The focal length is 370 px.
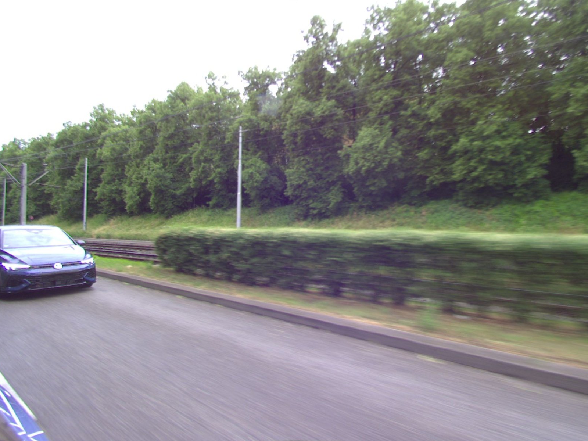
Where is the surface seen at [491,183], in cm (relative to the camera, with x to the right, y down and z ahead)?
(1282, -230, 2372)

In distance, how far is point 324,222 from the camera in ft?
101

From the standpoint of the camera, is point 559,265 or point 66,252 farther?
point 66,252

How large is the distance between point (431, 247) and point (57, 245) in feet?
27.3

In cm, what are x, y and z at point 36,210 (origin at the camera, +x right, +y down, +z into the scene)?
(-4801, -177, 6876)

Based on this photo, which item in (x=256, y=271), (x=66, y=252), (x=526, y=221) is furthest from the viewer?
(x=526, y=221)

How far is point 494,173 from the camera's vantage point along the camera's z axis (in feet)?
77.5

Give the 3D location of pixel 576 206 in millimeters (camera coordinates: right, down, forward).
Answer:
(16931, -819, 21879)

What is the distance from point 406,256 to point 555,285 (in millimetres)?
2003

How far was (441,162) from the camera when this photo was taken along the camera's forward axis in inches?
1058

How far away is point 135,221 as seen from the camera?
46.7 meters

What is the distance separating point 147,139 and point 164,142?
18.3 ft

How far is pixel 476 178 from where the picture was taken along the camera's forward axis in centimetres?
2529

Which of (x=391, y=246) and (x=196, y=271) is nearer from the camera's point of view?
(x=391, y=246)

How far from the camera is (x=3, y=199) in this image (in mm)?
75847

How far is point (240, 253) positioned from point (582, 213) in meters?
21.8

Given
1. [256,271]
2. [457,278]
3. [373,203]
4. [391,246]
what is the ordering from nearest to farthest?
[457,278], [391,246], [256,271], [373,203]

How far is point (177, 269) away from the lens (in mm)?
10564

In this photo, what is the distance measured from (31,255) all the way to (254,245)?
5030 millimetres

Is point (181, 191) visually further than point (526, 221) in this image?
Yes

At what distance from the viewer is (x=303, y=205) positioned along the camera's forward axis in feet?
107

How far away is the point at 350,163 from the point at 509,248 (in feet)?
80.6

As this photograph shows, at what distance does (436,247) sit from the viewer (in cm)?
549
